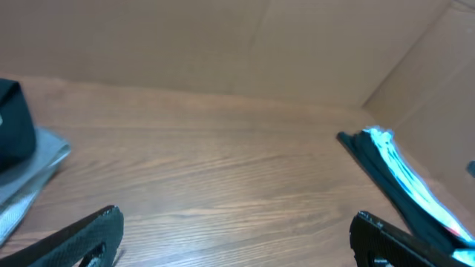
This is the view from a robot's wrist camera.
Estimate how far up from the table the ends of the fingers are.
12 in.

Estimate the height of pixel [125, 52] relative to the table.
4 in.

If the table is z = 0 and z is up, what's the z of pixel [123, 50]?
4 in.

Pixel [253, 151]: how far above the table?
0 in.

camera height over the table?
15 in.

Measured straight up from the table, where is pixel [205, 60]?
4 in.

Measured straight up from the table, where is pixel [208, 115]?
0 in.

